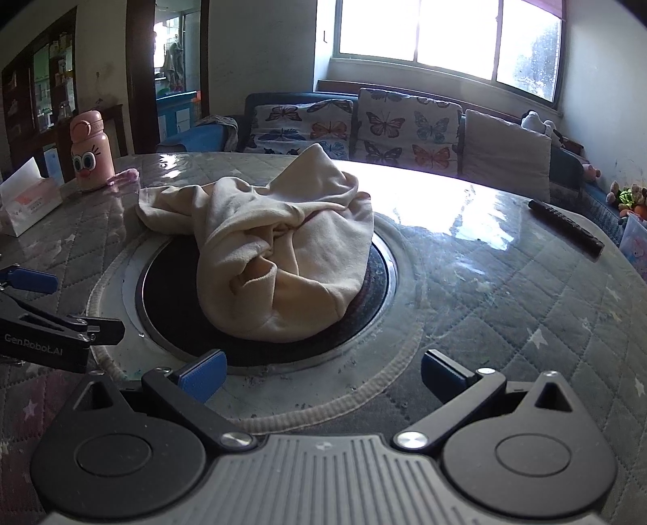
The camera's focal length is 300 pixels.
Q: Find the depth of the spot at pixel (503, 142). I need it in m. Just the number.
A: 1.390
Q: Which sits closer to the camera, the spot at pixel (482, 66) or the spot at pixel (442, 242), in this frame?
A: spot at pixel (442, 242)
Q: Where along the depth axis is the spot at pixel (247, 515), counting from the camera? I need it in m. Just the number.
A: 0.035
